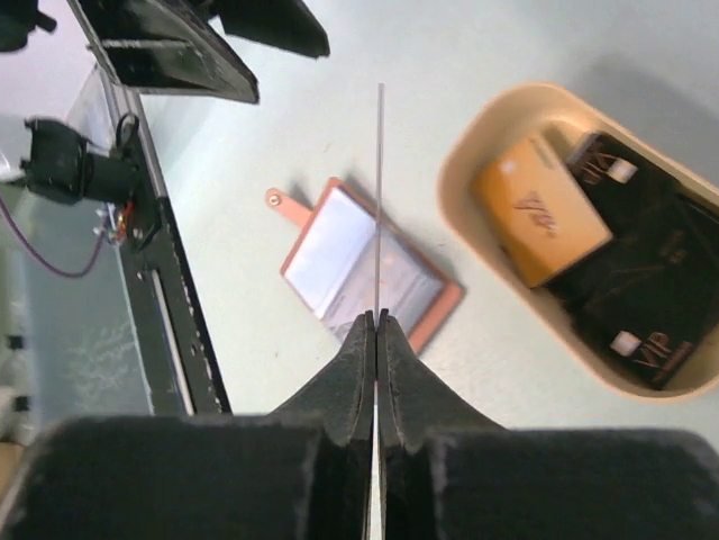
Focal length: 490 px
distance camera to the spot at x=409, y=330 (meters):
0.349
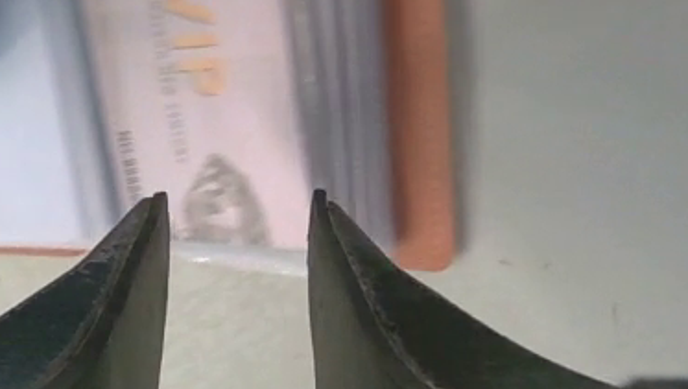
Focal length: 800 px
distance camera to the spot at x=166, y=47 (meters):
0.175
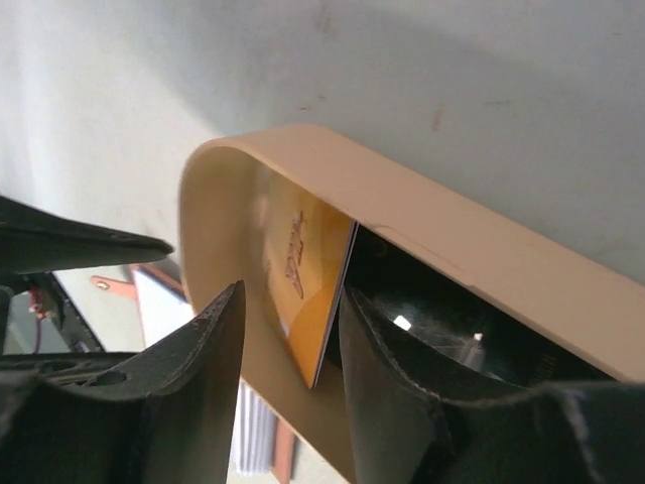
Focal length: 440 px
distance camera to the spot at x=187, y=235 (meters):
0.172
